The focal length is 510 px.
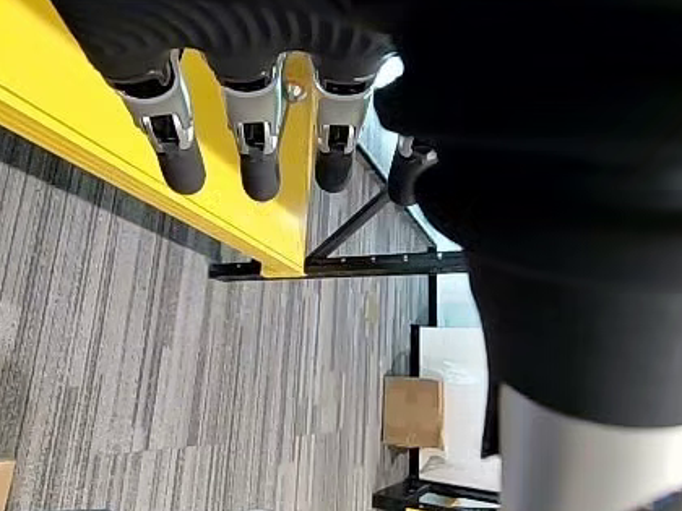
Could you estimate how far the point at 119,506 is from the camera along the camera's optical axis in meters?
0.676

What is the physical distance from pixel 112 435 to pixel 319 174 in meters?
0.645

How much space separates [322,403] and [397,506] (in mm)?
504

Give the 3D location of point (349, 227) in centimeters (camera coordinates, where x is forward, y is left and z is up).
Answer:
(85.1, -1.3, 4.4)

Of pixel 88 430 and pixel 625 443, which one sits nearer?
pixel 625 443

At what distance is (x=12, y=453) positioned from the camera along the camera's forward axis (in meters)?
0.540

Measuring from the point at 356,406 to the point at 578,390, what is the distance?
4.675 feet

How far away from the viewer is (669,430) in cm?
6.3

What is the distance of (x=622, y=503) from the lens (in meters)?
0.068

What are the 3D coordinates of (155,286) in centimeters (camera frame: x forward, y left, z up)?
(77.4, 29.5, -4.9)

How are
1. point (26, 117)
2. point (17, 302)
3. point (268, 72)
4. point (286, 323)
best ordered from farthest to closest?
1. point (286, 323)
2. point (17, 302)
3. point (26, 117)
4. point (268, 72)

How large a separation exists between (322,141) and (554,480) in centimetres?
13.3

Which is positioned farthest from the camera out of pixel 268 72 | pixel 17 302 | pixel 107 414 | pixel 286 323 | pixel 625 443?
pixel 286 323

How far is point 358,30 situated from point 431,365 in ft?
5.889

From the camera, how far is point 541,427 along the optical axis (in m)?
0.069

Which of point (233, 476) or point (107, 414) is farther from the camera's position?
point (233, 476)

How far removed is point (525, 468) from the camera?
0.238ft

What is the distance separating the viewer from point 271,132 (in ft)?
0.548

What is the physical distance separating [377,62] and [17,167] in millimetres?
608

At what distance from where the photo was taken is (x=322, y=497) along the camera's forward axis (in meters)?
1.211

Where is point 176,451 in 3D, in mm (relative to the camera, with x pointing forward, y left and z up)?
(789, 272, -325)

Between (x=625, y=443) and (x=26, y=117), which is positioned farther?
(x=26, y=117)

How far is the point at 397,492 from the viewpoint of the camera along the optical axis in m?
1.582
